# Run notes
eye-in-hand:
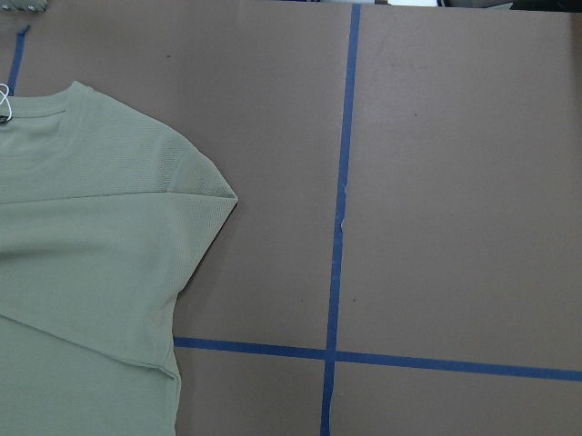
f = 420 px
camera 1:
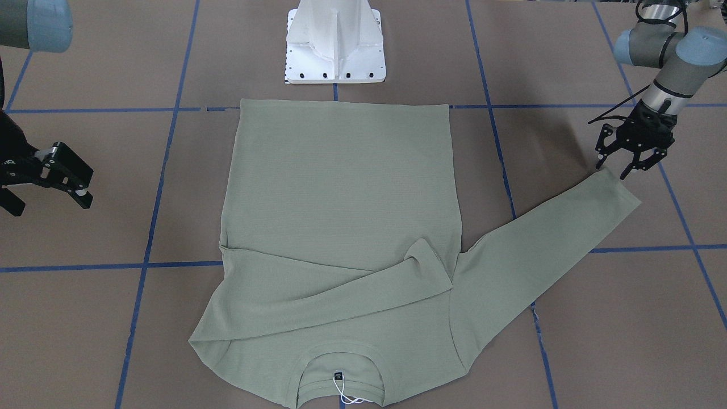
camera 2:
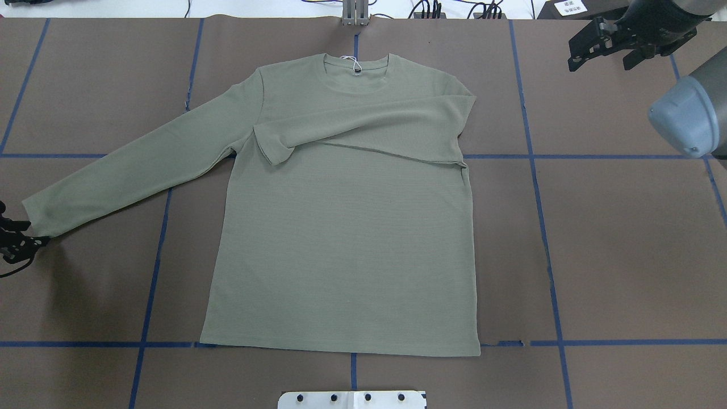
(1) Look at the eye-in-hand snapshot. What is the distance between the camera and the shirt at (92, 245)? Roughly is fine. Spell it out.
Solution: Forty-five centimetres
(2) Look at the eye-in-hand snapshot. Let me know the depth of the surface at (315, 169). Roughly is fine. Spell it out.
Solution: Forty-six centimetres
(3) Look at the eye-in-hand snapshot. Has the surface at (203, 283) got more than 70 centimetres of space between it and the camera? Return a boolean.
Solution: False
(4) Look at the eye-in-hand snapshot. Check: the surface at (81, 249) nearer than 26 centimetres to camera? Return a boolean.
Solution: False
